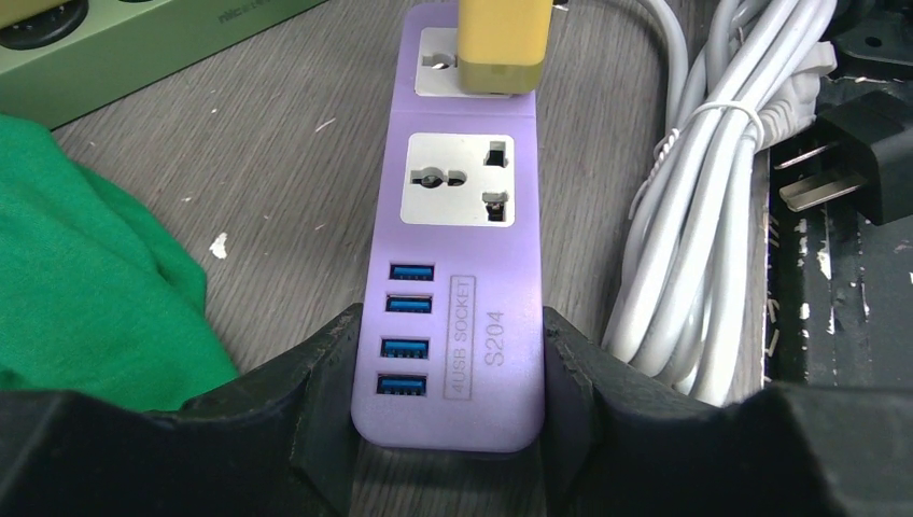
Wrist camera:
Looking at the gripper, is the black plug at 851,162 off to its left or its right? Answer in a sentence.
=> From the hand's current position, the black plug at 851,162 is to the right.
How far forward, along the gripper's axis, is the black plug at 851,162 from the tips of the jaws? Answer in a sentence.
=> Projected onto the approach axis, the distance from the fingertips to the black plug at 851,162 comes to 38 mm.
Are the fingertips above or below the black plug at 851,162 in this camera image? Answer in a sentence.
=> The fingertips appear below the black plug at 851,162 in the camera image.
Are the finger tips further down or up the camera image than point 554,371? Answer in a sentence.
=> In the camera image, the finger tips appear further up.
